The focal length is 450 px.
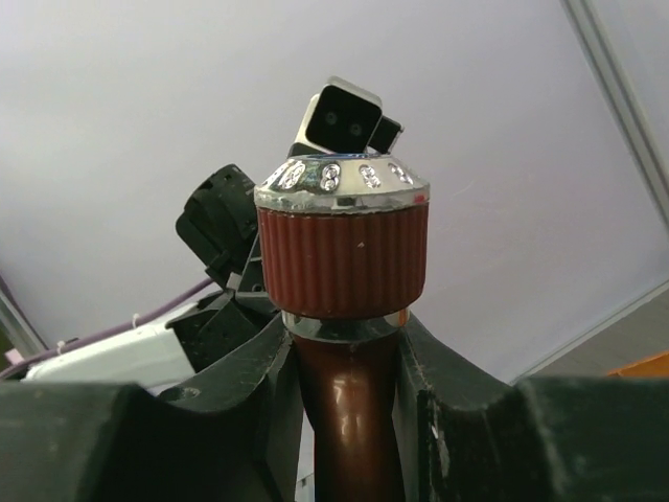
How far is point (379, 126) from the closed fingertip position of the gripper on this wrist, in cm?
18.4

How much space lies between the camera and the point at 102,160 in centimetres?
70.3

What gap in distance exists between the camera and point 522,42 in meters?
0.727

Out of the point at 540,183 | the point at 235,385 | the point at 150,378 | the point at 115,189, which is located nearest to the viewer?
the point at 235,385

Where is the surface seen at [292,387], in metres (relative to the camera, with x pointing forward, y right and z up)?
(0.100, -0.009, -0.030)

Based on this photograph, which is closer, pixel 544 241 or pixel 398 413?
pixel 398 413

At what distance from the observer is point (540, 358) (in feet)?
2.589

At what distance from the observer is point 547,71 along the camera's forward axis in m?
0.735

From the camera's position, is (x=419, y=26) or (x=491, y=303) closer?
(x=419, y=26)

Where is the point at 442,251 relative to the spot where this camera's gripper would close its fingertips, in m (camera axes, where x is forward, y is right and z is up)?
(0.608, 0.179, 0.019)

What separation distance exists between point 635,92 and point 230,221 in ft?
2.374

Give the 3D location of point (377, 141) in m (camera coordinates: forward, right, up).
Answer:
(0.305, 0.030, 0.074)

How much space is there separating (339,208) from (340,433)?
0.051 m

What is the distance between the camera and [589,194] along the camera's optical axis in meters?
0.764

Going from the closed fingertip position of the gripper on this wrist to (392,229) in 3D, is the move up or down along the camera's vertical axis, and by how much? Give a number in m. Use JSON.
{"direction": "up", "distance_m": 0.024}

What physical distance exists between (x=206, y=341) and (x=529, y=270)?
1.983ft

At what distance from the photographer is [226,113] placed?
27.89 inches

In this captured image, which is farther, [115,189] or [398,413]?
[115,189]

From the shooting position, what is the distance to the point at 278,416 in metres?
0.083

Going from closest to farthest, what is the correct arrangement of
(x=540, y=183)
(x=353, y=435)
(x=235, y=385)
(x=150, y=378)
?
(x=235, y=385) → (x=353, y=435) → (x=150, y=378) → (x=540, y=183)

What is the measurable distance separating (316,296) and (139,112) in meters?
0.706

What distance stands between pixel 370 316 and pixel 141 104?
713mm

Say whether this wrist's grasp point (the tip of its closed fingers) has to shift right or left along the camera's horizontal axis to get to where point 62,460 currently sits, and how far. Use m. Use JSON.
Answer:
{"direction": "left", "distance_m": 0.023}

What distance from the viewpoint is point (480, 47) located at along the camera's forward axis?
72.3 cm

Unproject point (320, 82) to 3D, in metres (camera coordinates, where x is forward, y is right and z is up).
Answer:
(0.713, -0.021, 0.265)

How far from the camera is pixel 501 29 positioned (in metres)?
0.723

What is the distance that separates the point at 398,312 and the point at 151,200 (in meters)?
0.687
